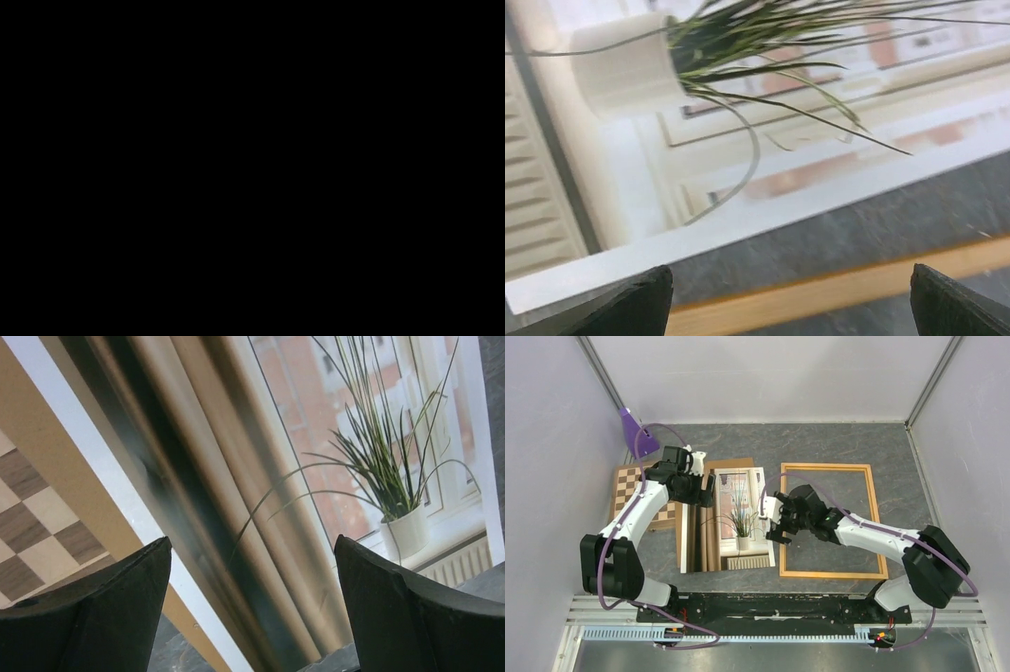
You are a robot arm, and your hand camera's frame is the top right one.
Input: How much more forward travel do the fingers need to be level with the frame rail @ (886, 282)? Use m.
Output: 0.043 m or so.
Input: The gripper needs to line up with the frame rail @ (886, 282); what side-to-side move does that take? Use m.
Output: 0.055 m to the right.
